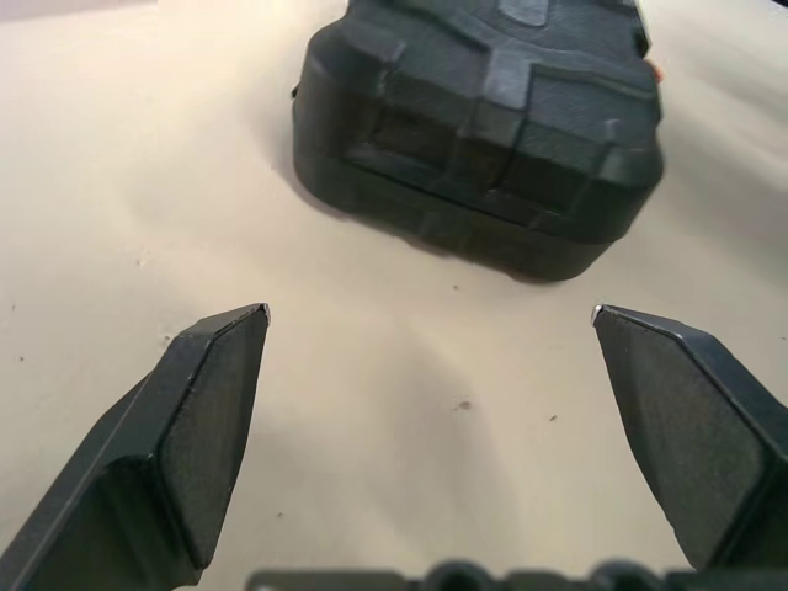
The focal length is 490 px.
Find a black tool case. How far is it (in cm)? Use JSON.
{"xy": [480, 126], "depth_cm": 14.3}
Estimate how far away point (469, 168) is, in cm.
15.1
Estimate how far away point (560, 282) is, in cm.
18.1
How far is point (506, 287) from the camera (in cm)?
17.2
